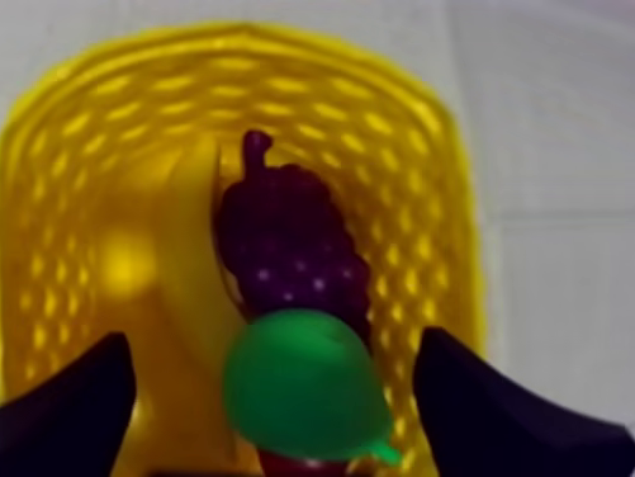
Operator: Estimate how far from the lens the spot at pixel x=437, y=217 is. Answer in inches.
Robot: ~8.4 in.
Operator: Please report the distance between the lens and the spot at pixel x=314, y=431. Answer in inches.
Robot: ~7.1 in.
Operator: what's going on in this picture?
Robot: a yellow basket on a pale surface holds what look like toy fruits, including a purple bunch of grapes, a yellow banana shape and a round green piece, with two dark gripper fingers at the bottom.
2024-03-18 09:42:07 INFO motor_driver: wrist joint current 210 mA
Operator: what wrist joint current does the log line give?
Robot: 210 mA
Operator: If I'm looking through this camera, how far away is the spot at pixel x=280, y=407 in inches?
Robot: ~7.1 in.
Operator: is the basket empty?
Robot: no, there are things in it
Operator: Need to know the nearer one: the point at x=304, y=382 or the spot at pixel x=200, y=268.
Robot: The point at x=304, y=382.
